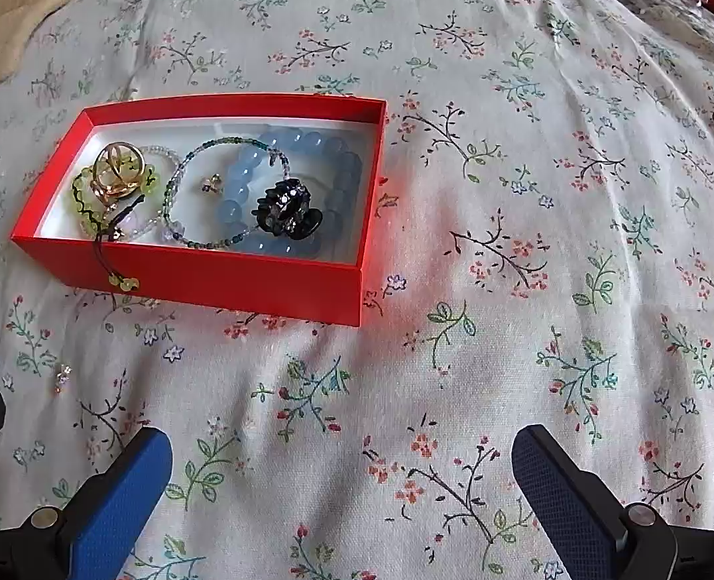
Operator: Which object lies further away from the lens, pixel (488, 197) or pixel (241, 97)?
Robot: Pixel (488, 197)
Operator: how far pixel (620, 367) from pixel (105, 561)
Report lengths in centimeters.
Robot: 22 centimetres
Operator: hey which is further back, pixel (17, 311) or pixel (105, 561)
Robot: Pixel (17, 311)
Operator: How far off is pixel (620, 367) from whoever took this picture? Report lengths in centimeters.
Robot: 17 centimetres
Operator: distance from camera to pixel (1, 358)? Report lengths in centimeters.
Robot: 17 centimetres
